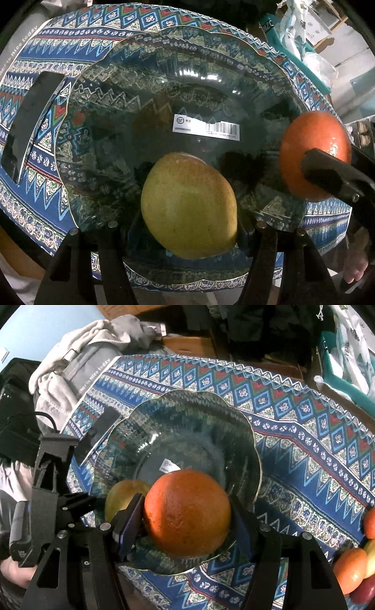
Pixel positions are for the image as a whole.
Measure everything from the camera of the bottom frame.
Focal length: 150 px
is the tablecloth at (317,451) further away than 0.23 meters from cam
No.
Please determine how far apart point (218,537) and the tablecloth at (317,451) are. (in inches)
6.5
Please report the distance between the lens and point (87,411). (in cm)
37.3
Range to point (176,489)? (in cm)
9.0
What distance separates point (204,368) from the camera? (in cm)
25.9
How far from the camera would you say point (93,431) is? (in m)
0.329
